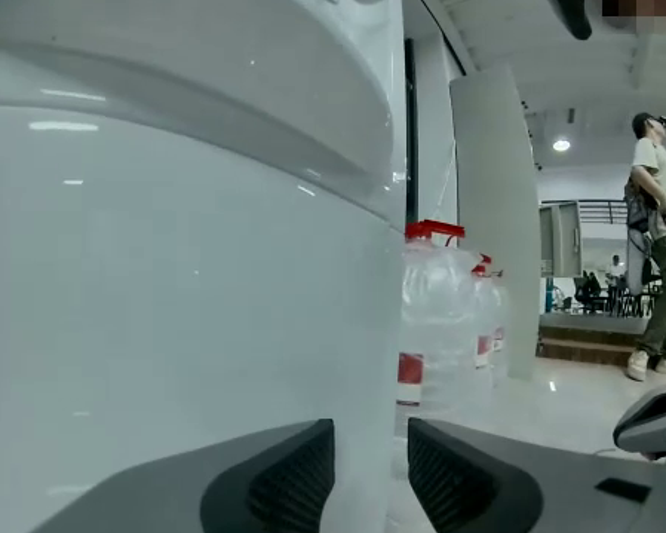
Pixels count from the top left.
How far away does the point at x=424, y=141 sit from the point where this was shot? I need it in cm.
131.0 cm
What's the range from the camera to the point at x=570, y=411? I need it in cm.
36.3 cm
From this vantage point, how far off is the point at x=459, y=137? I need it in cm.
114.9 cm
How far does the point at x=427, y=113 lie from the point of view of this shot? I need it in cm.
132.0 cm
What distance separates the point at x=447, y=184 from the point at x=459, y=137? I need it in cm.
32.3 cm
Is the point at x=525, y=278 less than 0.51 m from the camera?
no
